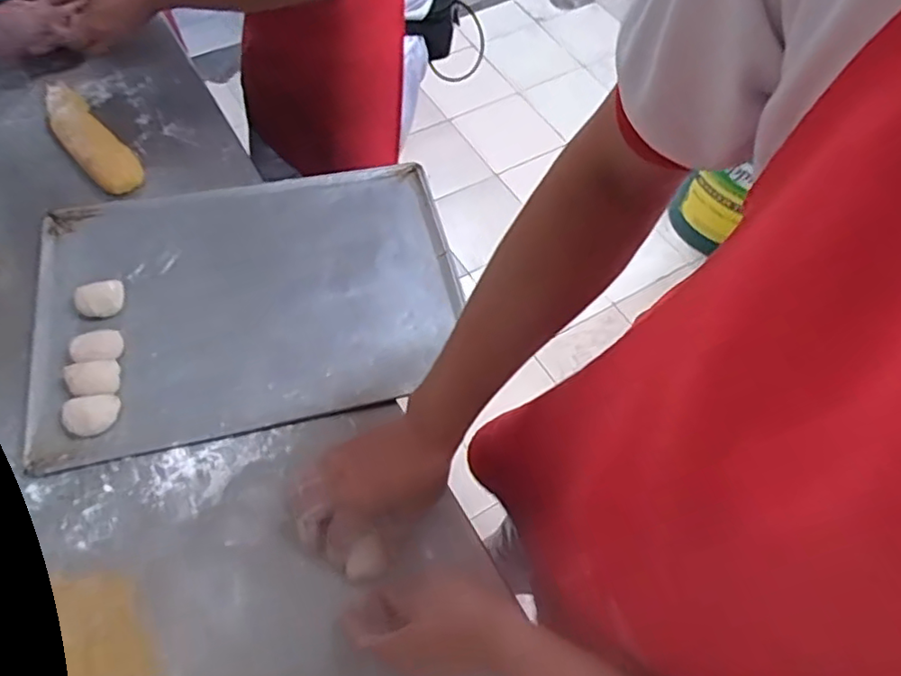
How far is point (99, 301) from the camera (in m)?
0.644
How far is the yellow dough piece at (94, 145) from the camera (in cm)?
80.2
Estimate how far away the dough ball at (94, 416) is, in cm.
59.7
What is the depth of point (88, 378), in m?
0.603
